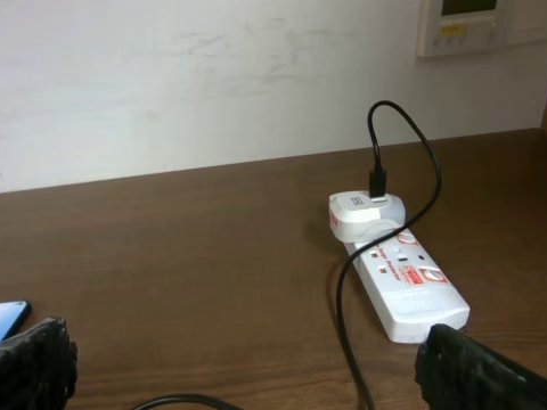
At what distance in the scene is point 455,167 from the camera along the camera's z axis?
552mm

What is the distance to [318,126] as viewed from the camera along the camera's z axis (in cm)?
60.8

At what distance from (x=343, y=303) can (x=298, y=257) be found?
7.7cm

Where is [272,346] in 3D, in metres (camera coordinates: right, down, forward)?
(-0.001, 0.113, 0.296)

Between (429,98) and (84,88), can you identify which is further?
(429,98)

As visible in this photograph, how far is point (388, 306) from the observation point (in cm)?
29.5

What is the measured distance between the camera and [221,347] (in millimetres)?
297

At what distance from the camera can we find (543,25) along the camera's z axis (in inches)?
22.52

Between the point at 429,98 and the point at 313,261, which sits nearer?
the point at 313,261

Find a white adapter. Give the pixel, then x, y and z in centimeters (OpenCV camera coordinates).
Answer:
(367,213), at (8.8, 0.8, 35.6)

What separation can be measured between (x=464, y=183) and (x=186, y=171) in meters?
0.412

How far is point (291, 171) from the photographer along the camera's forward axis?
57.7 cm

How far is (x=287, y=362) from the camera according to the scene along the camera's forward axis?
28.3cm

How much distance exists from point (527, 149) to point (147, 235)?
57.6 cm

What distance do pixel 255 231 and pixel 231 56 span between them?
26.9cm

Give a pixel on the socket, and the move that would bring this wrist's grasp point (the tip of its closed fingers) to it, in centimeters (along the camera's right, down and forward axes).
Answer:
(407,284), offset (11.7, 3.1, 21.8)

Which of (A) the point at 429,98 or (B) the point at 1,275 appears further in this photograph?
(A) the point at 429,98

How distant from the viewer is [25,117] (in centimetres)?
53.4

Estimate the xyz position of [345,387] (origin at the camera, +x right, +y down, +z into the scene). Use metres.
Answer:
(0.051, 0.129, 0.264)
